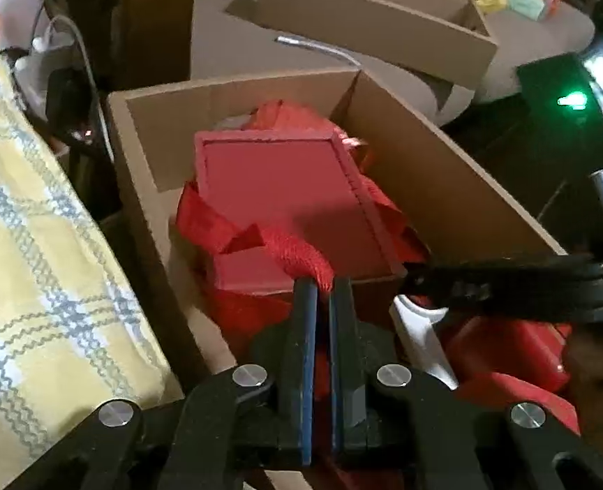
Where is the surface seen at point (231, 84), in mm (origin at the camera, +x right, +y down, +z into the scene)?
(-58, -129, 331)

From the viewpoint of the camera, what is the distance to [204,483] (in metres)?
0.057

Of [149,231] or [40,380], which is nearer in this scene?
[40,380]

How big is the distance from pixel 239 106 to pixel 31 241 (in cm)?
27.1

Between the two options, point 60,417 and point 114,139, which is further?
point 114,139

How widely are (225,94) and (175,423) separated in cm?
30.6

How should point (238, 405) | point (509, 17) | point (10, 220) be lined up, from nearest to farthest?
point (238, 405) → point (10, 220) → point (509, 17)

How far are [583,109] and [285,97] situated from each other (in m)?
0.285

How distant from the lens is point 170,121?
32.7 cm

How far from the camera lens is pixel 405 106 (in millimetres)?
354

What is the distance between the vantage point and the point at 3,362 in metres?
0.081

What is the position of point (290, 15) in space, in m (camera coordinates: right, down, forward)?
(-0.019, -0.333, 0.565)

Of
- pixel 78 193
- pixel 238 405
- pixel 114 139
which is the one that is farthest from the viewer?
pixel 78 193

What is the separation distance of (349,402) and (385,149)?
1.121 feet

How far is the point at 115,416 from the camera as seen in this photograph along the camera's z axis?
2.74 inches

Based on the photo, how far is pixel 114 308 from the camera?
0.122 meters

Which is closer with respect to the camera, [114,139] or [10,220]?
[10,220]

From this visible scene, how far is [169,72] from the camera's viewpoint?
382 mm

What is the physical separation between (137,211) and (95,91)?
226mm

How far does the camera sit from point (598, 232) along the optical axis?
4.73 inches

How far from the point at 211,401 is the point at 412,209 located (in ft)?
1.087

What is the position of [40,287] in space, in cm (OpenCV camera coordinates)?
(-7.1, 1.4, 10.3)

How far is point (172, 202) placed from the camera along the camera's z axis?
14.70 inches
